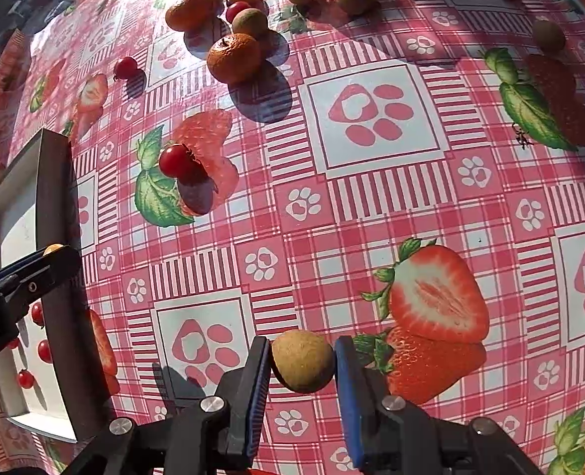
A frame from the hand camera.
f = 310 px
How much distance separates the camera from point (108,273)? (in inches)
That's 8.0 inches.
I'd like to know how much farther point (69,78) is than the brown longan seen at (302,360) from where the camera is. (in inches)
Around 6.8 inches deeper.
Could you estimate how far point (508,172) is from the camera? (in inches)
It's 5.5 inches away.
